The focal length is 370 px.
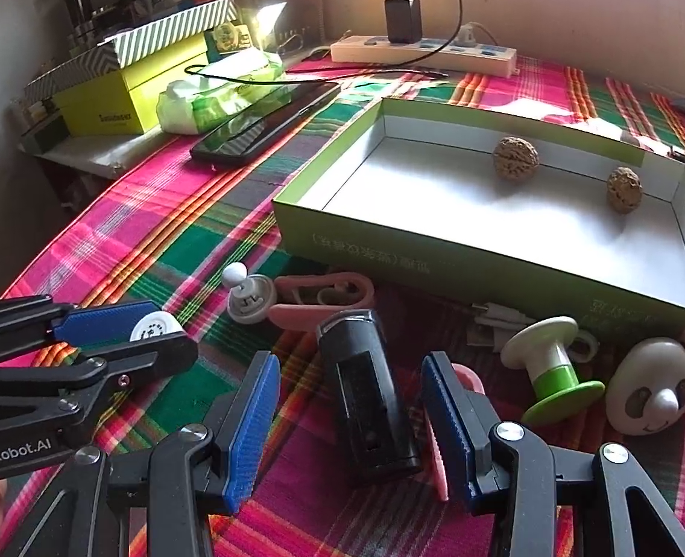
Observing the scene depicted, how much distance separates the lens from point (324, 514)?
0.11 meters

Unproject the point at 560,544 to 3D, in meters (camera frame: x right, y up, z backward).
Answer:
(0.077, -0.095, -0.089)

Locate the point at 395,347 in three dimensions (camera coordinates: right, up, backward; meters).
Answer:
(0.023, -0.030, -0.158)

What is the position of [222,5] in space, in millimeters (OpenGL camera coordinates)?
(-167, 374, -391)

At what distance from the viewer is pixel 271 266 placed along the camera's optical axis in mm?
201

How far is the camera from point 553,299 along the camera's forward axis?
0.14 meters

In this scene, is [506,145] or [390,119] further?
[390,119]

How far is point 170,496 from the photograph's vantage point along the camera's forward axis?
0.06 meters

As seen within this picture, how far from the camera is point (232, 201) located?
0.25 m

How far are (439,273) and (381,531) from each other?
0.349 feet

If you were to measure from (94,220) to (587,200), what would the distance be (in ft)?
1.25

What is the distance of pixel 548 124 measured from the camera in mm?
210

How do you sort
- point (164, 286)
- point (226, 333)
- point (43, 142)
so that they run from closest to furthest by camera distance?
point (226, 333) → point (164, 286) → point (43, 142)

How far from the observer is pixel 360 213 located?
21.8cm

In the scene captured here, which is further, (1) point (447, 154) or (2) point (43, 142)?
(2) point (43, 142)

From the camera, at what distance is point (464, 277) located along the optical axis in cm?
15.1

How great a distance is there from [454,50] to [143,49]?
369mm

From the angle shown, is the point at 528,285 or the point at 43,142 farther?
the point at 43,142

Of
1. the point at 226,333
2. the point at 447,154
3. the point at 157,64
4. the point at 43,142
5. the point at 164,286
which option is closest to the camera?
the point at 226,333

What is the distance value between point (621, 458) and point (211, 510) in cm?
9.3

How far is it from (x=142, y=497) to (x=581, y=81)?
1.853 ft

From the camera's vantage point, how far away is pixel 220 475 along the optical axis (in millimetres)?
70

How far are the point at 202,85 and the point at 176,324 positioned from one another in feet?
0.94
